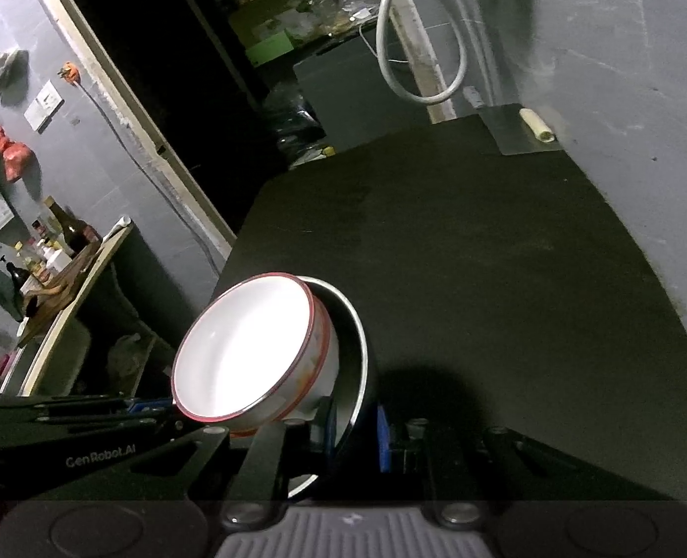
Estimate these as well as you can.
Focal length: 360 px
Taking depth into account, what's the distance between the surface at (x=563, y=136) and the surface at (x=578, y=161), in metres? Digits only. 0.044
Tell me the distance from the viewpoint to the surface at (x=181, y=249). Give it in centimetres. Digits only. 106.8
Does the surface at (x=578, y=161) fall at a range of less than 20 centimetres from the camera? nope
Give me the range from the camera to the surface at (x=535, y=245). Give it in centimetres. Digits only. 28.8
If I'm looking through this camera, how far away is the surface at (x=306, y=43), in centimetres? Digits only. 158.3
